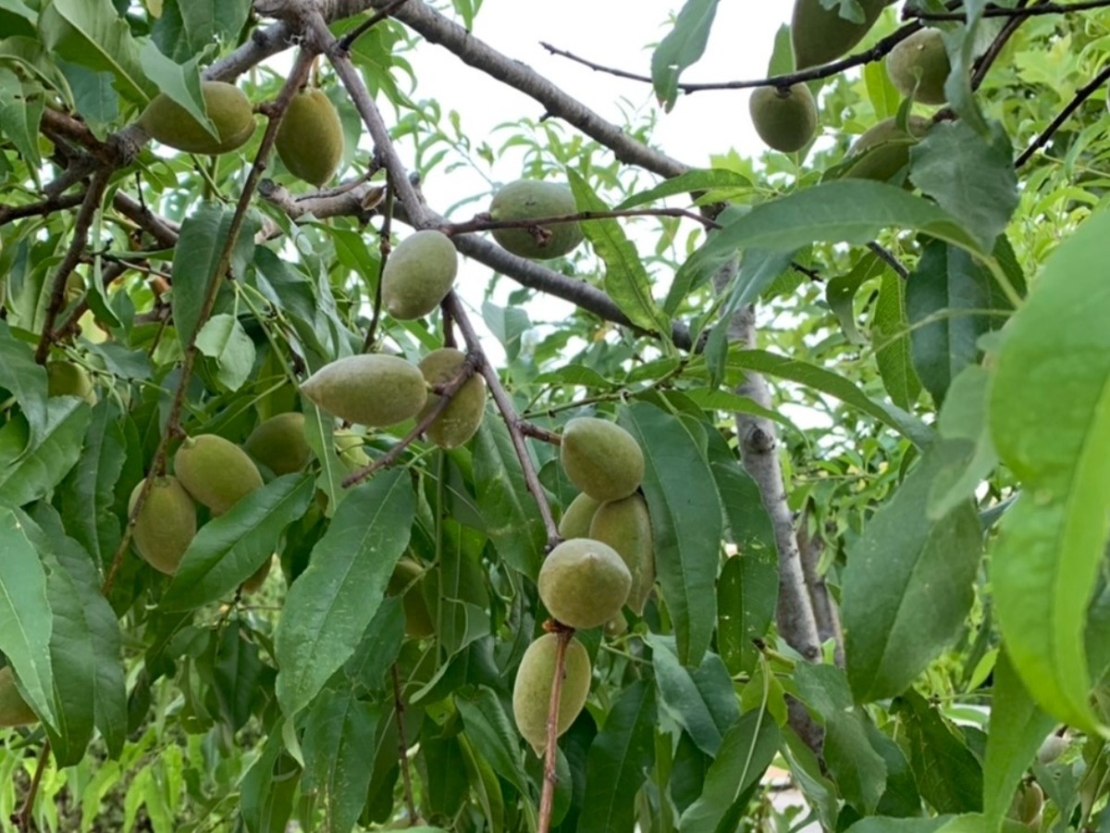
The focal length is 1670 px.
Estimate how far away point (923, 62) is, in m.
0.527
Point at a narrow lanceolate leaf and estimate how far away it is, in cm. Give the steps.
Position in the image: (679, 522)
Endpoints: (661, 411), (699, 660)
Apparent span = √((699 − 661)² + (660 − 411)²) = 252 px
Actual span ≈ 8.0 cm
Depth = focal length × actual span ÷ apparent span = 1670 × 8.0 ÷ 252 = 53.0 cm
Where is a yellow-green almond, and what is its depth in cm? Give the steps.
Position in the image: (629, 542)
Endpoints: (616, 501), (642, 615)
Apparent span = √((642 − 616)² + (615 − 501)²) = 117 px
Actual span ≈ 3.7 cm
Depth = focal length × actual span ÷ apparent span = 1670 × 3.7 ÷ 117 = 52.8 cm
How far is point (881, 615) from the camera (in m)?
0.409
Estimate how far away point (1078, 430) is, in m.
0.316
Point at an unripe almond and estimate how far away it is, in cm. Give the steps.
Position in the image: (368, 389)
Endpoints: (301, 387), (426, 391)
Apparent span = √((426 − 301)² + (391 − 387)²) = 125 px
Actual span ≈ 3.9 cm
Depth = focal length × actual span ÷ apparent span = 1670 × 3.9 ÷ 125 = 52.1 cm
